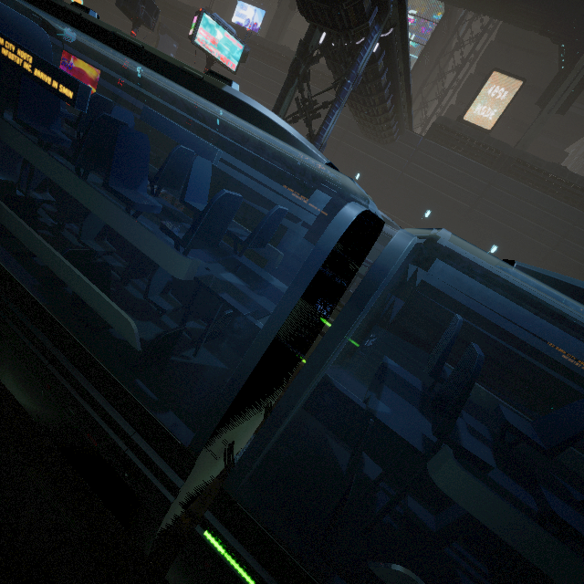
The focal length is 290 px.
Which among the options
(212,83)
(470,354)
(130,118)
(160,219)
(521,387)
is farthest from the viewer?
(521,387)

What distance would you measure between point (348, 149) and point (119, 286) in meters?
24.3

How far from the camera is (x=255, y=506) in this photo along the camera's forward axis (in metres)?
2.57

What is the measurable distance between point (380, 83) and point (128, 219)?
16.9 m

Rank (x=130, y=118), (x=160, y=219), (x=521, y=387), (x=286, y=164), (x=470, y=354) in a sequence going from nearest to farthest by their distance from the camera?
(x=470, y=354)
(x=160, y=219)
(x=130, y=118)
(x=286, y=164)
(x=521, y=387)

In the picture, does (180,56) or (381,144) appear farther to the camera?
(180,56)

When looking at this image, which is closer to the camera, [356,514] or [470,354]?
[470,354]

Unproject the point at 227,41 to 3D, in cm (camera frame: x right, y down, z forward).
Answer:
(-340, -1324, 1544)

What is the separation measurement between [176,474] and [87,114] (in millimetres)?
5985

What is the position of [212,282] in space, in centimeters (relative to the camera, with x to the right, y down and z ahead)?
(-90, -11, 330)

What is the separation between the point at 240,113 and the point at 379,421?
3.45m

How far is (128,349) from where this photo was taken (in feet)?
12.8

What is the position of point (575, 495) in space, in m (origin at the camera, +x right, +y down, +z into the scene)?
(3.13, 2.24, 3.22)

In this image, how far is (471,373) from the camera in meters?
2.20

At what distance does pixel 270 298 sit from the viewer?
4086 mm

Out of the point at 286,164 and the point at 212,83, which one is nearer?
the point at 212,83

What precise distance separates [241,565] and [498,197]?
85.5ft

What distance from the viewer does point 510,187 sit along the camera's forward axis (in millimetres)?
21000

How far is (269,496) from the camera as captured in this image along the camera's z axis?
11.5 ft

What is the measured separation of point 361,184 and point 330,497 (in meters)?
25.0

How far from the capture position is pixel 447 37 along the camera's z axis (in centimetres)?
3328

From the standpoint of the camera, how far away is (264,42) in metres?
27.5

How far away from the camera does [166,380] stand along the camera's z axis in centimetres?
423
